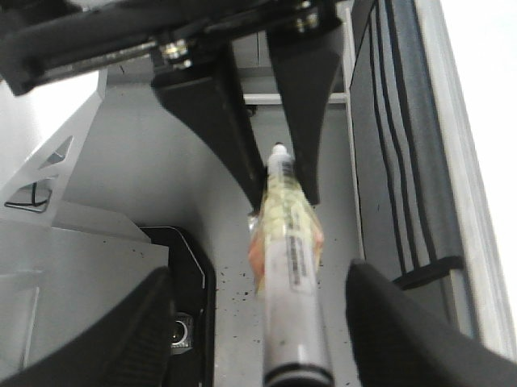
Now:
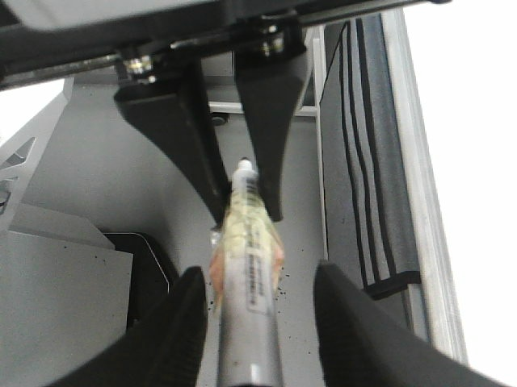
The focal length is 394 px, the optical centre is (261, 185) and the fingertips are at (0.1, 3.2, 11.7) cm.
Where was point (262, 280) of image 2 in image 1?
[304, 261]
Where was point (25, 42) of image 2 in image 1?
[65, 34]
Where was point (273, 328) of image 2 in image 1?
[319, 308]
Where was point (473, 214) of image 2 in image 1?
out of view
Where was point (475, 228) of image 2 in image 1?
out of view
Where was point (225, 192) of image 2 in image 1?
[261, 177]
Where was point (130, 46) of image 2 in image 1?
[165, 31]
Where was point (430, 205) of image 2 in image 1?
[473, 185]
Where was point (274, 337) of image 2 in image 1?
[320, 317]
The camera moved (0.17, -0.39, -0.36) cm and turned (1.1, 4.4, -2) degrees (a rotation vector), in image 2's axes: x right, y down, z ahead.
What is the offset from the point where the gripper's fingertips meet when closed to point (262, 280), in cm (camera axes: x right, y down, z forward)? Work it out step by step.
Same point in image 1: (304, 261)
Lens distortion: small
Without the rotation = (304, 261) rotated by (-1.1, -4.4, 2) degrees = (271, 269)
Parallax in y = 269 - 280 = -11 px
Pixels from centre = 269 - 185 = 84 px
Depth = (focal length * move down - pixels from centre * move ahead) / parallax = (394 * (-0.39) - 84 * (-0.36)) / (-11) = (-153.66 - (-30.24)) / (-11) = -123.42 / (-11) = 11.2 cm
Right of the camera = (x - centre x) * depth / focal length = (262 - 261) * 11.2 / 394 = 0.0 cm
Down from the camera = (y - centre y) * depth / focal length = (280 - 185) * 11.2 / 394 = 2.7 cm
From the fingertips = (right, down, depth) - fingertips = (0.0, 2.7, 11.2) - (0.1, 3.2, 11.7) = (-0.1, -0.5, -0.5) cm
Between the fingers? yes
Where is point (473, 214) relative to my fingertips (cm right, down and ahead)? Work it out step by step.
Same point in image 1: out of view, so can't triangulate
Depth by eye ~ 25.6 cm
Right of the camera ~ 13.6 cm
Down from the camera ~ 1.9 cm
From the fingertips = (right, down, depth) - fingertips = (13.6, 1.9, 25.6) - (0.1, 3.2, 11.7) = (13.5, -1.3, 13.9) cm
Between the fingers? no
